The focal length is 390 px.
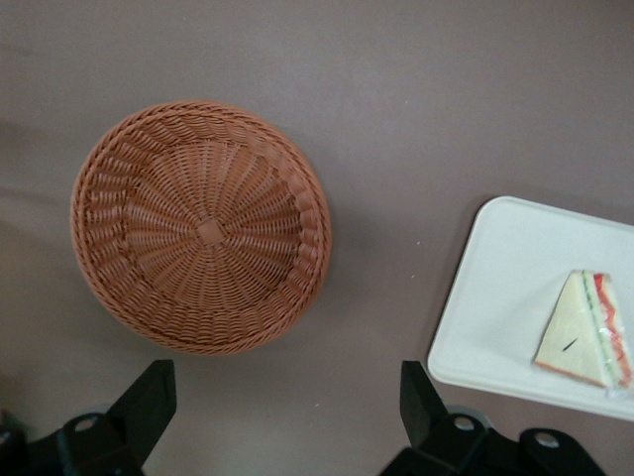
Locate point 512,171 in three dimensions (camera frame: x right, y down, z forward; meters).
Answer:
(0.236, -0.088, 0.468)

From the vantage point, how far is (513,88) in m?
0.444

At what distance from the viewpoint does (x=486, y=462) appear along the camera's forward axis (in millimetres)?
97

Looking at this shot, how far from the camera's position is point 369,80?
0.441 meters

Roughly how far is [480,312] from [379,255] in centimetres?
16.0

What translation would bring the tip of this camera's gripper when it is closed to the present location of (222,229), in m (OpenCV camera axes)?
(-0.107, -0.069, 0.308)

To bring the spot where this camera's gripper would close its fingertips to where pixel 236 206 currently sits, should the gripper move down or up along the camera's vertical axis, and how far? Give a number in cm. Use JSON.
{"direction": "up", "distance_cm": 9.7}

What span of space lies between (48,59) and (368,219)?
0.413 metres

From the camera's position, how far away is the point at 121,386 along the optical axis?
0.544 meters

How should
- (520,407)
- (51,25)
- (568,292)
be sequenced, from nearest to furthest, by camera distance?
(51,25)
(568,292)
(520,407)

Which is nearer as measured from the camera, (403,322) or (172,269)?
(172,269)

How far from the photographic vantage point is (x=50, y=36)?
0.429 meters

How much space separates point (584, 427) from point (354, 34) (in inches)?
24.89

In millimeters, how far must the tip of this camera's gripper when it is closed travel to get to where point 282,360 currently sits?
388

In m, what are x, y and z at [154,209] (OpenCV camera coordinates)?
(-0.202, -0.041, 0.468)

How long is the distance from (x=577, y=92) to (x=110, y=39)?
538 millimetres

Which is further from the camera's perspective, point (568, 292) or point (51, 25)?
point (568, 292)

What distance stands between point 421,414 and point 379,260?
0.385 metres

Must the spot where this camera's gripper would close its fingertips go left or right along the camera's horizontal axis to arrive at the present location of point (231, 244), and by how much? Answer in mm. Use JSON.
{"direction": "left", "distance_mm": 97}

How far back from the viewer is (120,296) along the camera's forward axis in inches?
18.11

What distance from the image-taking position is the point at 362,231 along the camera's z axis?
1.596 feet

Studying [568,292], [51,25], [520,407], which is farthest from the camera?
[520,407]

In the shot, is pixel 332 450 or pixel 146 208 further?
pixel 332 450

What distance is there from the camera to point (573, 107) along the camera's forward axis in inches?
17.70

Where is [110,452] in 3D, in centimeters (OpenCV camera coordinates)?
(-4.8, 4.9, 8.8)

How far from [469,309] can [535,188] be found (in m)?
0.175

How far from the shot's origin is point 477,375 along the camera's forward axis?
1.766 feet
